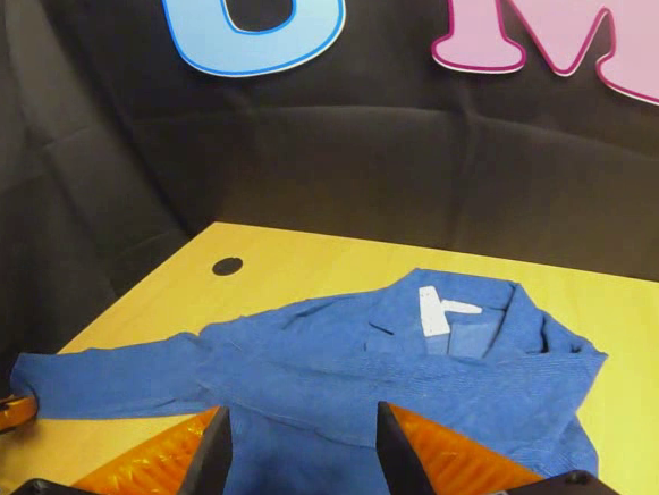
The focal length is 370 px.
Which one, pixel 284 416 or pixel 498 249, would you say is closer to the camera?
pixel 284 416

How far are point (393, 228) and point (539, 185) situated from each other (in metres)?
0.258

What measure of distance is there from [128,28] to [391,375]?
2.427ft

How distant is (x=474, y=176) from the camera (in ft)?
1.595

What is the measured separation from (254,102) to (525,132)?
40.1cm

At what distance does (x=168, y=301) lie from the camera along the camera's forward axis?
1.783 feet

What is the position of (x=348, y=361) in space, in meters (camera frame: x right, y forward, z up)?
(0.024, 0.396, -0.147)

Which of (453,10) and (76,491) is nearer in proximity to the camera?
(76,491)

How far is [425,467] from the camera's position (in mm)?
90

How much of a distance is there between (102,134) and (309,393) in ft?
2.338

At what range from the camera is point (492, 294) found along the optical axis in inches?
18.14

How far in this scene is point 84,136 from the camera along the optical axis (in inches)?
24.18

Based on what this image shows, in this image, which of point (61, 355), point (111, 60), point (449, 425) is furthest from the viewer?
point (111, 60)

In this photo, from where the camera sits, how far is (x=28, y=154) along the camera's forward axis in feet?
1.746

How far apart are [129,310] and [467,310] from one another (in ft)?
1.713

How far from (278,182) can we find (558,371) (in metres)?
0.538

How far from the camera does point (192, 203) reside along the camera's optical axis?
74.7 centimetres

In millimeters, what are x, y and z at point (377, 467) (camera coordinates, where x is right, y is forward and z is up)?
(47, 263, -216)

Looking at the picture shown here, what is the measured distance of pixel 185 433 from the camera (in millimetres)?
110

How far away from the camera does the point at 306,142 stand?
552mm

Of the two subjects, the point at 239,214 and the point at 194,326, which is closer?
the point at 194,326

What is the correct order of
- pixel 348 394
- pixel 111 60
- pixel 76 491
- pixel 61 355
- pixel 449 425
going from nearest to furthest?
pixel 76 491, pixel 449 425, pixel 348 394, pixel 61 355, pixel 111 60

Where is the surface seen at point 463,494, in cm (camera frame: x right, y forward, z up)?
(3.9, 7.3, -7.5)
